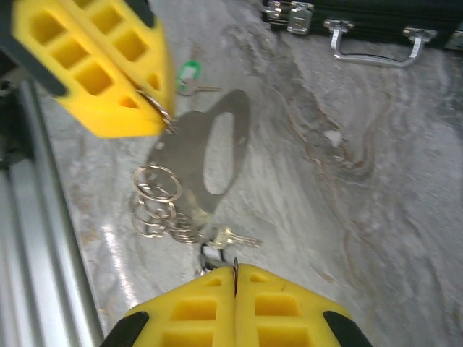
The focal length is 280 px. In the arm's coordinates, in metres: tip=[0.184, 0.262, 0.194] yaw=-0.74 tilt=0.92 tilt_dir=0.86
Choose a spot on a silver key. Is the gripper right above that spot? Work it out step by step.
Silver key: pixel (190, 87)
Going straight down, the gripper lands at: (244, 304)
Error right in the image ~ -0.058 m
Error up in the image ~ 0.252 m
Image right, in the arm's axes = (cos(yaw), sin(yaw)) = (cos(-0.74), sin(-0.74)) = (0.738, -0.674)
Image up, in the arm's axes = (-sin(yaw), cos(yaw)) = (0.674, 0.738)
Move = error right * image right + error up * image up = -0.058 * (0.738, -0.674) + 0.252 * (0.674, 0.738) = (0.127, 0.225) m
New position = tip + move = (0.184, 0.262) + (0.127, 0.225) = (0.311, 0.487) m
Length of the move = sqrt(0.127**2 + 0.225**2) = 0.258 m
Lined up (within 0.02 m)? 0.258 >= 0.02, so no
